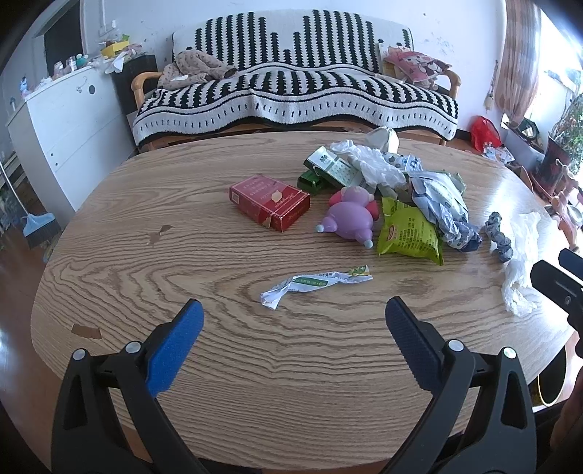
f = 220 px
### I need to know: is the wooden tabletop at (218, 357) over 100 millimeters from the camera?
yes

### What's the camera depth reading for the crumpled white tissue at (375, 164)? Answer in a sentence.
From the look of it, the crumpled white tissue at (375, 164) is 290 millimeters from the camera.

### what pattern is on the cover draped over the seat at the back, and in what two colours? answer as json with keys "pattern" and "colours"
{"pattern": "striped", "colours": ["black", "white"]}

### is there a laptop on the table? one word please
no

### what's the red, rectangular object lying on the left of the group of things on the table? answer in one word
box

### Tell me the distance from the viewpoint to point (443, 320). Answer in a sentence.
The range from the camera to point (443, 320) is 182 millimeters.

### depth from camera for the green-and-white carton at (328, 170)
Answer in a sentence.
The range from the camera to the green-and-white carton at (328, 170) is 282 millimeters.

